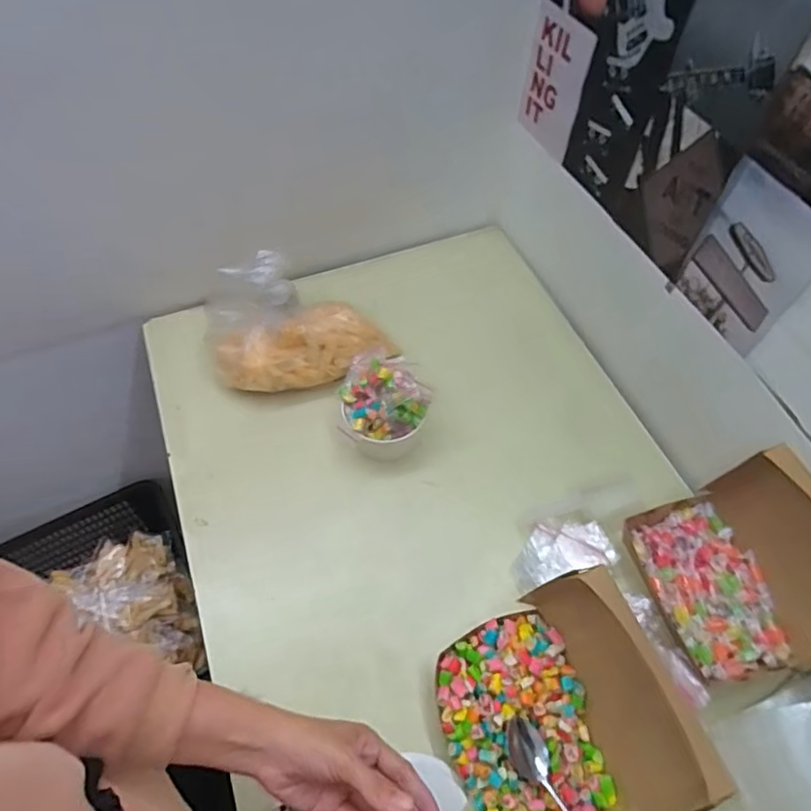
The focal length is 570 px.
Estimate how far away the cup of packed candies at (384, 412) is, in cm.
72.1
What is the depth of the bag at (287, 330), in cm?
78.9
